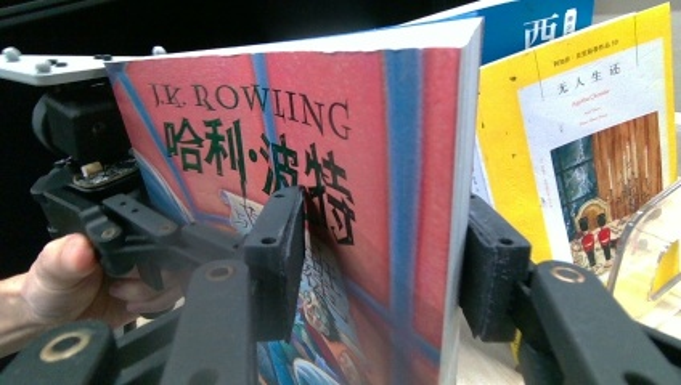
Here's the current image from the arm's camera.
Looking at this photo, what's the depth of the point at <336, 149>? No need to be exact.
=> Around 0.08 metres.
Looking at this photo, what's the depth of the red book cover near <322, 161>? No need to be exact.
=> Around 0.09 metres.
Looking at this photo, what's the depth of the yellow book near <497, 145>? No need to be exact.
=> Around 0.22 metres.
Looking at this photo, what's the depth of the point at <392, 328>? No need to be exact.
=> Around 0.09 metres.
